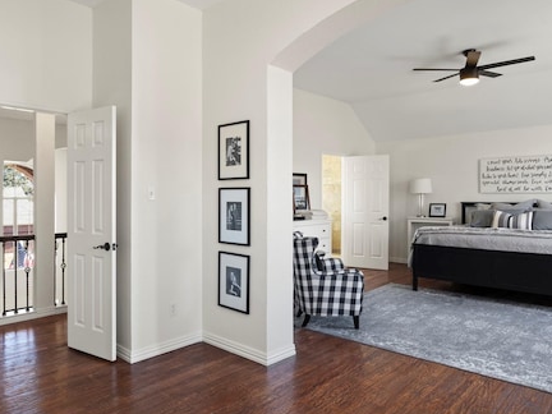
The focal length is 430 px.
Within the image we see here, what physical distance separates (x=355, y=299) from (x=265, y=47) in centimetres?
241

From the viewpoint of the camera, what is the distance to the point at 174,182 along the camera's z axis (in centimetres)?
371

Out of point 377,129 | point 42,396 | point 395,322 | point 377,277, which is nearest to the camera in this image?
point 42,396

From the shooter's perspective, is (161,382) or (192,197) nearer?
(161,382)

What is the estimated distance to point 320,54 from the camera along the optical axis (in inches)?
204

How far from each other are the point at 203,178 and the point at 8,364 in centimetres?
211

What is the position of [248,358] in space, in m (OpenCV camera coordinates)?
(-0.22, 1.21, 3.47)

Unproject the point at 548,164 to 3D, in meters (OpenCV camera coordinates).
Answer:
(4.24, -0.67, 6.80)

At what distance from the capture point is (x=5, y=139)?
22.5 feet

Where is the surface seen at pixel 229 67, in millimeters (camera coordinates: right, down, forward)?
(-393, -1174, 3646)

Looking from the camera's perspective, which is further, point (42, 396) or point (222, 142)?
point (222, 142)

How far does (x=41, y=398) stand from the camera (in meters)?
2.77

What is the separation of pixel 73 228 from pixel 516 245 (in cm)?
486

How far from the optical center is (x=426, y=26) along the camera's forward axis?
14.1ft

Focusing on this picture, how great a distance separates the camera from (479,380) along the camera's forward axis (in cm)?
309

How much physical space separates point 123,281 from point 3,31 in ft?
7.15

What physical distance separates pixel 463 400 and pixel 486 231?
328cm

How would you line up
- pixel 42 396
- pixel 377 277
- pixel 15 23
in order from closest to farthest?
1. pixel 42 396
2. pixel 15 23
3. pixel 377 277

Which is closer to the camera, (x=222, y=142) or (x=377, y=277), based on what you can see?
(x=222, y=142)

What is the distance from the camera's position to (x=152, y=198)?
356 centimetres

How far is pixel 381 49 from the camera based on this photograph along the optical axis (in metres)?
4.99

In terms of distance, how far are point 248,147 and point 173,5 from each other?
4.59ft

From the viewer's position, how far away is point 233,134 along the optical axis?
3.60 meters
